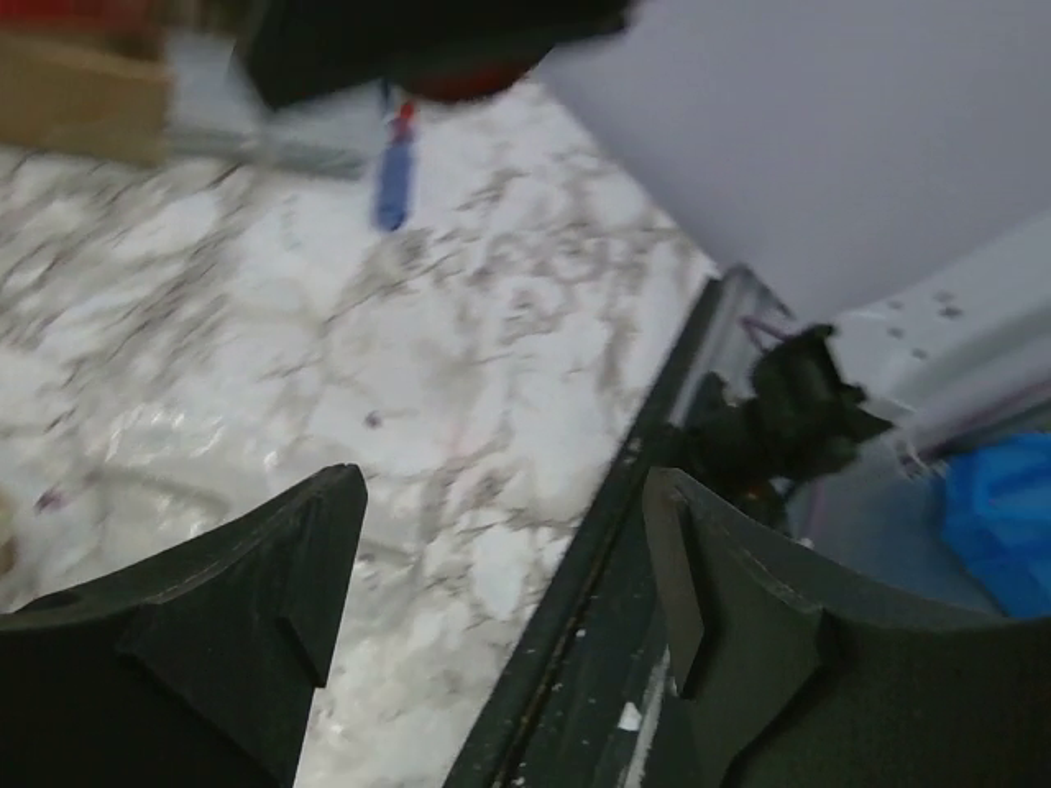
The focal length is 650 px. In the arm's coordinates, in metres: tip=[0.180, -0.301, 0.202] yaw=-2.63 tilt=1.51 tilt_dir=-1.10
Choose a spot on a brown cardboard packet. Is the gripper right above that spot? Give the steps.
Brown cardboard packet: at (89, 94)
Where the gripper would land: (277, 659)
Gap right in the image ≈ -0.155 m
Gap up in the image ≈ 0.226 m
Image right, in the arm's axes = (cos(yaw), sin(yaw)) = (cos(-2.63), sin(-2.63)) = (-0.872, -0.490)
Image up, in the arm's axes = (-sin(yaw), cos(yaw)) = (0.490, -0.872)
Move = gap right × image right + gap up × image up = -0.155 × (-0.872, -0.490) + 0.226 × (0.490, -0.872) = (0.246, -0.121) m
Goal = tip + move = (0.180, -0.301) + (0.246, -0.121) = (0.426, -0.422) m
Distance to move = √(0.246² + (-0.121)²) = 0.274 m
Lined up (within 0.02 m)? 0.274 ≥ 0.02, so no
